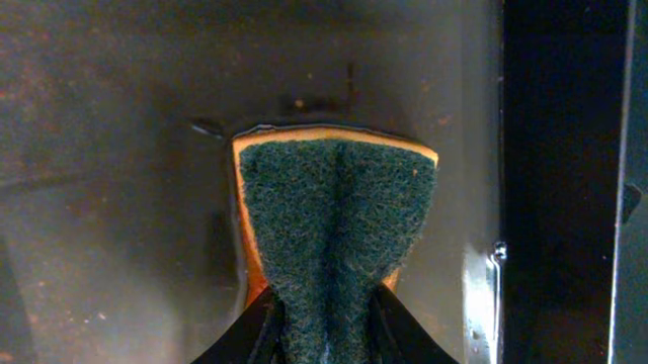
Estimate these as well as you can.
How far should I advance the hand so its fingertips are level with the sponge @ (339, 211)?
7 mm
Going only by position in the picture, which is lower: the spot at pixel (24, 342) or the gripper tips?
the spot at pixel (24, 342)
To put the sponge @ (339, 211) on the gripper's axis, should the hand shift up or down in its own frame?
up
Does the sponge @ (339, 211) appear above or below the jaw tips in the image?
above
